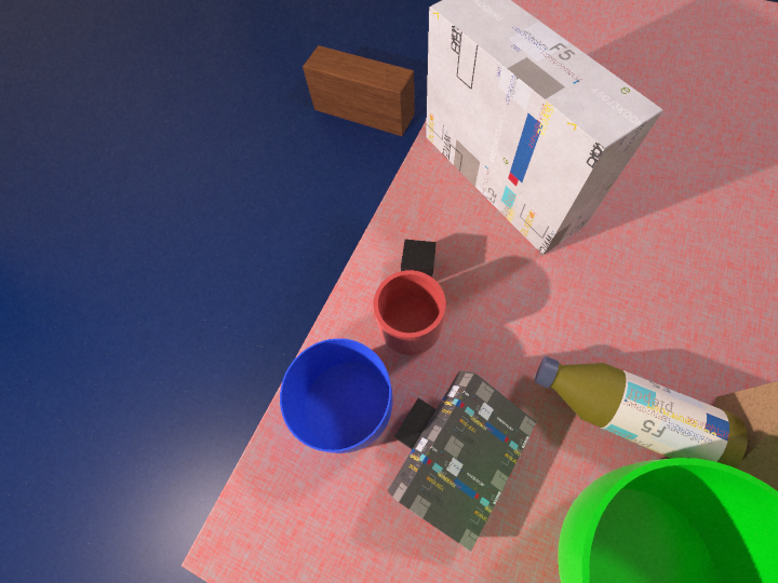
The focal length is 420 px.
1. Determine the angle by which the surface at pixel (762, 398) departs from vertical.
~0°.
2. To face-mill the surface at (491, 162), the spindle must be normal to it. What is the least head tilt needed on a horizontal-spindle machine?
~0°.
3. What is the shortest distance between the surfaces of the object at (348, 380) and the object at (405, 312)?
~27 mm.
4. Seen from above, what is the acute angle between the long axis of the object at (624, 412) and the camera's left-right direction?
~25°.
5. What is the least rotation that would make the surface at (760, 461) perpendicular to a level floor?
~36°.
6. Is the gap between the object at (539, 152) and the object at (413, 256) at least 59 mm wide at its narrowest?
Yes.
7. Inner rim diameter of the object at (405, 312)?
~65 mm.
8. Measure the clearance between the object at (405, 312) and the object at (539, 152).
~150 mm.
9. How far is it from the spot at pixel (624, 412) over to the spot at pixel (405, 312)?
~242 mm.
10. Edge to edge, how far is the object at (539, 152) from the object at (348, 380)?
~246 mm.
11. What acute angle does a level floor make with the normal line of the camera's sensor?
~66°.
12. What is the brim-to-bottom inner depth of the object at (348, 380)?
~76 mm.
